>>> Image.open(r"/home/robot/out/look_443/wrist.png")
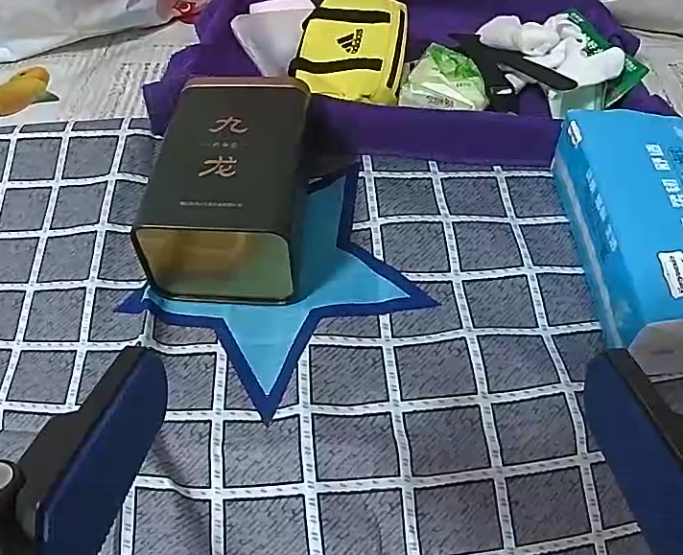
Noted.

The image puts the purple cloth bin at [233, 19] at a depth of 40.4 centimeters.
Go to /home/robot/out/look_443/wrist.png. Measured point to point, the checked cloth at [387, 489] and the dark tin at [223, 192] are 15.9 centimeters apart.
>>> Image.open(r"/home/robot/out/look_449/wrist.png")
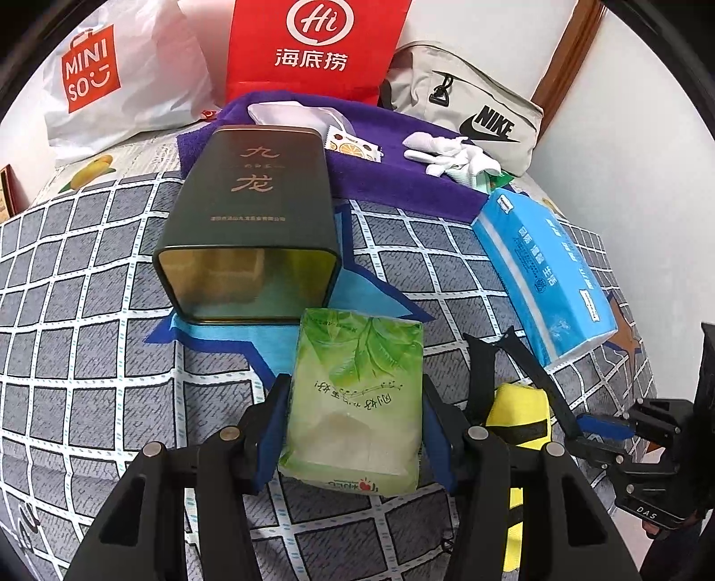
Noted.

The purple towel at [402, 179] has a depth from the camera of 20.5 centimeters.
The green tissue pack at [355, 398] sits 9.9 centimeters from the camera.
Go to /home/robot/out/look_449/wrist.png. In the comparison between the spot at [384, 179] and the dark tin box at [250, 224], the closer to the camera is the dark tin box at [250, 224].
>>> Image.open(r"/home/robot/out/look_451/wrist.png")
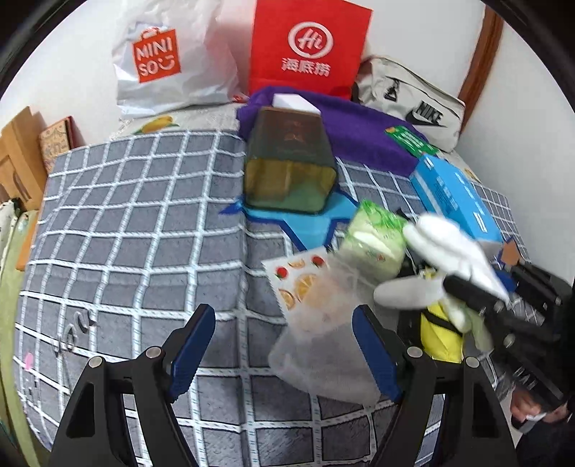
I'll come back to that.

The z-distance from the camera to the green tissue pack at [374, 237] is 17.9 centimeters.
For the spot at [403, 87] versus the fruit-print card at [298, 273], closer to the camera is the fruit-print card at [298, 273].
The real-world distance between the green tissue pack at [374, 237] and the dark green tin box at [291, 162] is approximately 9.4 centimeters.
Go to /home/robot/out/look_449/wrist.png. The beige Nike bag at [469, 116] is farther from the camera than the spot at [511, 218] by 13.4 centimeters.
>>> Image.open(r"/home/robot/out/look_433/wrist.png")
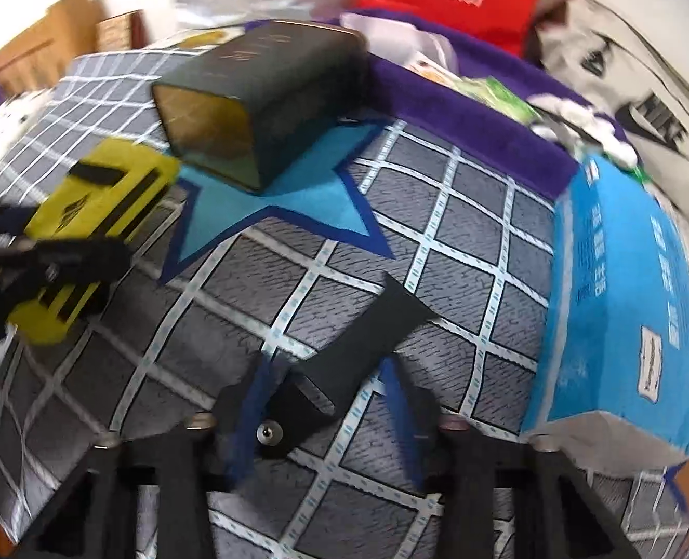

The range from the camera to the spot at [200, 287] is 13.3 centimeters.
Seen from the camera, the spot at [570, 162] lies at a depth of 15.8 centimeters.
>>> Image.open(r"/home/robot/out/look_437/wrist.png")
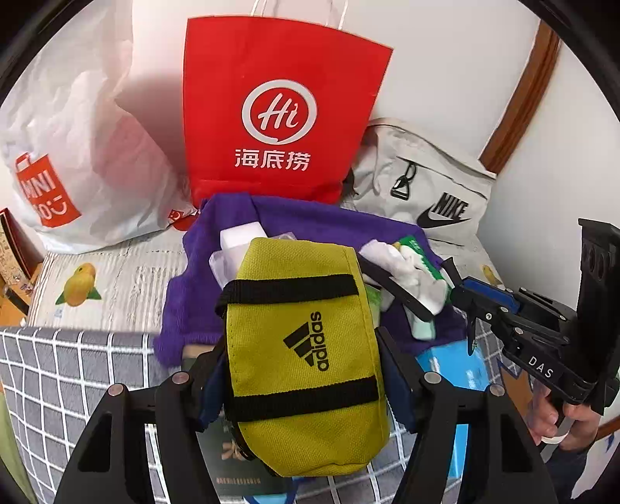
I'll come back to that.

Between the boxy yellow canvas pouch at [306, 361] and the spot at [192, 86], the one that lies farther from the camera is the spot at [192, 86].
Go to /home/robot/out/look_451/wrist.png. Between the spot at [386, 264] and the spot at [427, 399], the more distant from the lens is the spot at [386, 264].
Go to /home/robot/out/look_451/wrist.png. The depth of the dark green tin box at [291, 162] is 16.7 centimeters.
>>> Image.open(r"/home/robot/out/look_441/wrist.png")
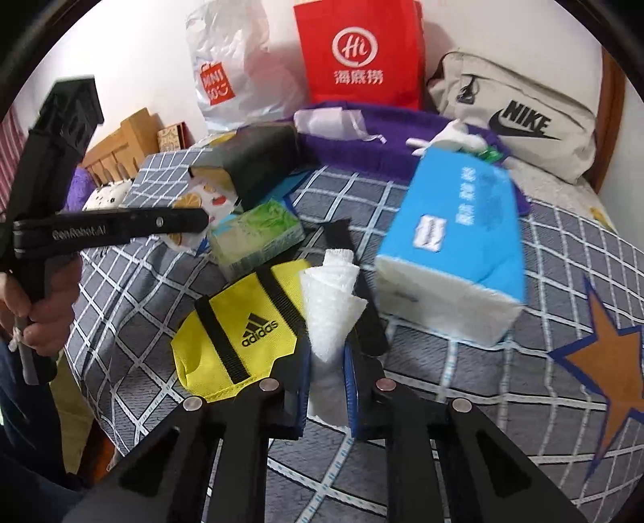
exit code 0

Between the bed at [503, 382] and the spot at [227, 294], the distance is 18.8 centimeters.
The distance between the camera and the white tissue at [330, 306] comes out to 10.1 centimeters.
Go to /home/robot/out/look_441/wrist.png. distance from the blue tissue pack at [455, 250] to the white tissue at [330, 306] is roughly 7.3 centimeters
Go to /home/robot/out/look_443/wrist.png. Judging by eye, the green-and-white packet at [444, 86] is 38.0 centimeters from the camera.
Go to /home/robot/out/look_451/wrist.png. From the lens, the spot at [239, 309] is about 14.6 centimeters away.
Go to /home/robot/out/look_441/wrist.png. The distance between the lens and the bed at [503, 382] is 11.3 centimeters.
